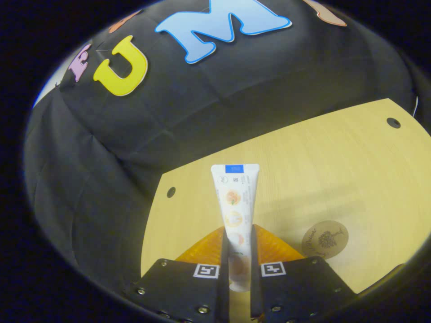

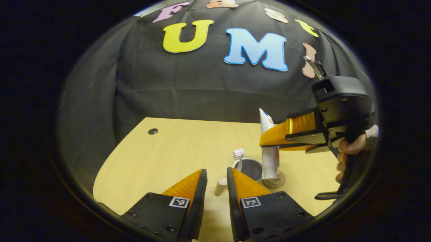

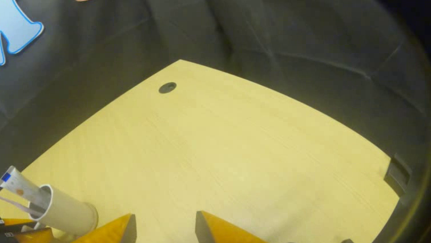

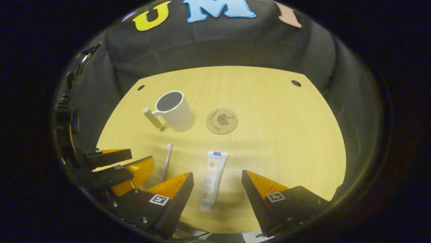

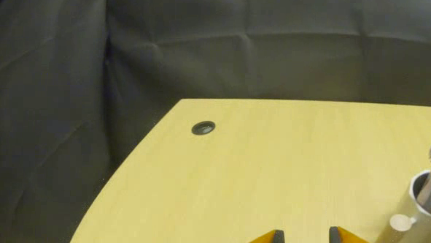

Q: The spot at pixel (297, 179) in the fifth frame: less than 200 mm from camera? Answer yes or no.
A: no
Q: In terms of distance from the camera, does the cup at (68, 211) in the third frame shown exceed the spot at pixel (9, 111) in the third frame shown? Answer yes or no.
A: no
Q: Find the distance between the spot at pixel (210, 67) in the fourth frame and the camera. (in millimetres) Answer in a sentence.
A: Looking through the camera, the spot at pixel (210, 67) in the fourth frame is about 491 mm away.
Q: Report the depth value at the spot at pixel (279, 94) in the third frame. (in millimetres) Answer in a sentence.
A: The spot at pixel (279, 94) in the third frame appears at a camera distance of 391 mm.
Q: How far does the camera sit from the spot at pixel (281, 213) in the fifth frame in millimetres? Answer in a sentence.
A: Measured from the camera, the spot at pixel (281, 213) in the fifth frame is 285 mm away.
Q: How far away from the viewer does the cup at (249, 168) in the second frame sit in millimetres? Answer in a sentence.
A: The distance between the lens and the cup at (249, 168) in the second frame is 252 mm.
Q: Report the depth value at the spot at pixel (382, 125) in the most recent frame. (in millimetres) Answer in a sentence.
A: The spot at pixel (382, 125) in the most recent frame has a depth from the camera of 407 mm.
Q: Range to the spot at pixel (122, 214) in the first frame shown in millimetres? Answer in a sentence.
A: The distance between the lens and the spot at pixel (122, 214) in the first frame shown is 561 mm.
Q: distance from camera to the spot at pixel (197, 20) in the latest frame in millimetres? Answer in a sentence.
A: The spot at pixel (197, 20) in the latest frame appears at a camera distance of 684 mm.
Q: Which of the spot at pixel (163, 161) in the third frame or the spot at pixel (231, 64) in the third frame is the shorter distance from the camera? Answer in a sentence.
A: In the comparison between the spot at pixel (163, 161) in the third frame and the spot at pixel (231, 64) in the third frame, the closer to the camera is the spot at pixel (163, 161) in the third frame.
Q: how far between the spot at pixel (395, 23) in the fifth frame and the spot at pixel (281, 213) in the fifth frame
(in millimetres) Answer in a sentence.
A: The estimated distance from the spot at pixel (281, 213) in the fifth frame to the spot at pixel (395, 23) in the fifth frame is 591 mm.
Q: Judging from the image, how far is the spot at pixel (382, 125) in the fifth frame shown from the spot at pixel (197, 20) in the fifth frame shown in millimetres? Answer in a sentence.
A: The distance of the spot at pixel (382, 125) in the fifth frame shown from the spot at pixel (197, 20) in the fifth frame shown is about 635 mm.
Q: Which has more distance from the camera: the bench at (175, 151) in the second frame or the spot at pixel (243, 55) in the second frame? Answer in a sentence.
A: Between the spot at pixel (243, 55) in the second frame and the bench at (175, 151) in the second frame, the object deeper in the scene is the spot at pixel (243, 55) in the second frame.
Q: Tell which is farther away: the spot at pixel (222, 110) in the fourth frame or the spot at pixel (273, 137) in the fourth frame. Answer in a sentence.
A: In terms of distance to the camera, between the spot at pixel (222, 110) in the fourth frame and the spot at pixel (273, 137) in the fourth frame the larger belongs to the spot at pixel (222, 110) in the fourth frame.
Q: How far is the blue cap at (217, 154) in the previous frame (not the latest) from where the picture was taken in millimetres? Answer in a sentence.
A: The picture puts the blue cap at (217, 154) in the previous frame (not the latest) at a depth of 219 mm.
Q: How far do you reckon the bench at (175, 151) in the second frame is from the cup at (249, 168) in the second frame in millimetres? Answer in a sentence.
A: The 3D distance between the bench at (175, 151) in the second frame and the cup at (249, 168) in the second frame comes to 271 mm.
